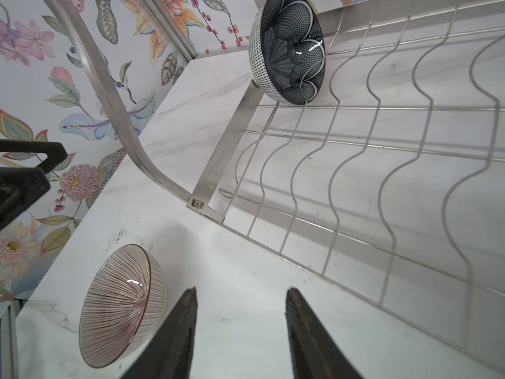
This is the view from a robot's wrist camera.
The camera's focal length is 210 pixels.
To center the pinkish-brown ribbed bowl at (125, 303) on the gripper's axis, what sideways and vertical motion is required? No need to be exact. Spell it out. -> left by fifteen centimetres, then down by eighteen centimetres
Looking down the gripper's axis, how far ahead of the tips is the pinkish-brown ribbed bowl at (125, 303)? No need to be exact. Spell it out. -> twelve centimetres
